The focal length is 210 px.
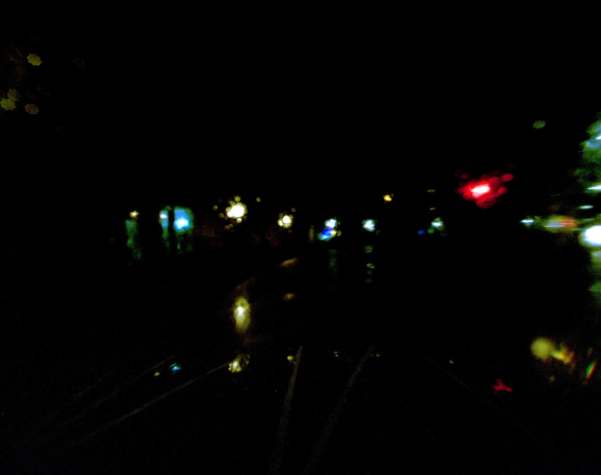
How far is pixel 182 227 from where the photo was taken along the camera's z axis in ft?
46.2

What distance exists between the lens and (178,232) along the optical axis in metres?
13.0

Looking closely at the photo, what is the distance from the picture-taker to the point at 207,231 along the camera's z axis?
16206mm

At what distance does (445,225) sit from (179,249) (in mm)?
47721

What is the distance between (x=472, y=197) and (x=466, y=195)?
0.16 metres

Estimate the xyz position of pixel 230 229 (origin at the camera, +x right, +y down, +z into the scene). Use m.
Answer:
(-6.26, -0.90, 18.45)

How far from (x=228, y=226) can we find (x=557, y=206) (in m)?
69.0

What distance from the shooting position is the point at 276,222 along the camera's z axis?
86.2 feet

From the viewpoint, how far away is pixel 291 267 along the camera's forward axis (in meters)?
12.4

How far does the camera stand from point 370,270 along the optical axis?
10.2 meters

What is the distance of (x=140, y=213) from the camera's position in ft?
34.2

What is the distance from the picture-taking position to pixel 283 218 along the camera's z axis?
2736 centimetres

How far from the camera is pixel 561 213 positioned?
1852 inches

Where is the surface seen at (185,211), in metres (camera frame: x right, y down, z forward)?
(-7.81, -1.88, 14.16)

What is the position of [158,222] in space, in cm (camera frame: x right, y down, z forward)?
(-781, -94, 1148)
